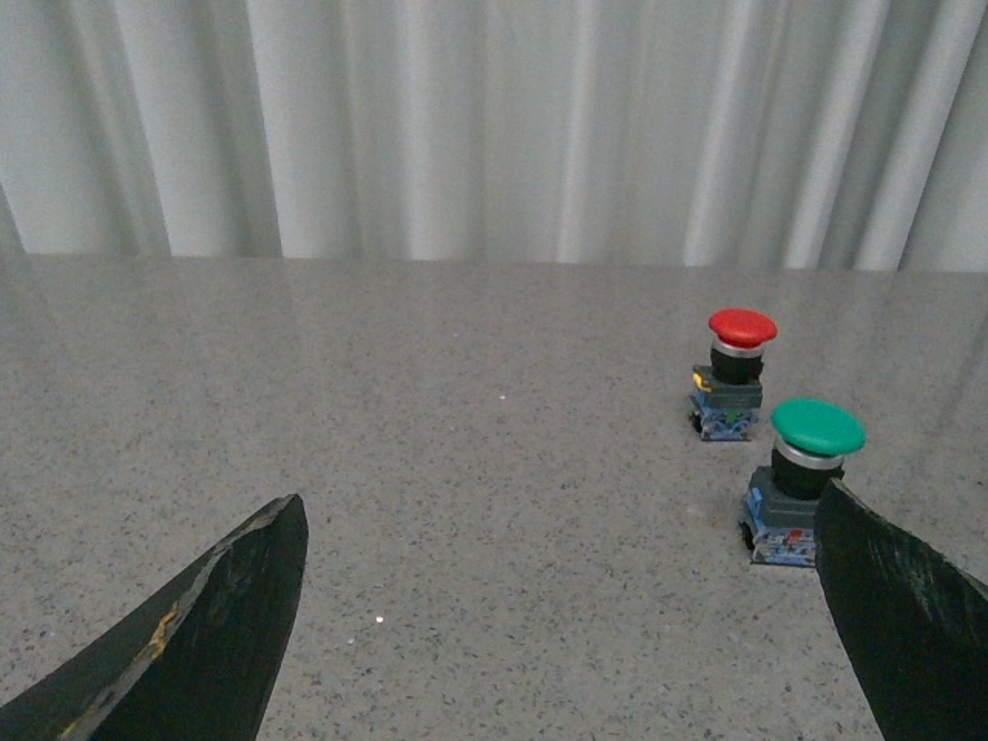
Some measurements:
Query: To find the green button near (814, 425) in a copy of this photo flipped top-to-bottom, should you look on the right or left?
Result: right
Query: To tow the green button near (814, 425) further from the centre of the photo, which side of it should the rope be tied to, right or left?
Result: right
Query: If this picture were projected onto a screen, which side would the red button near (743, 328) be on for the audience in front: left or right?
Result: right
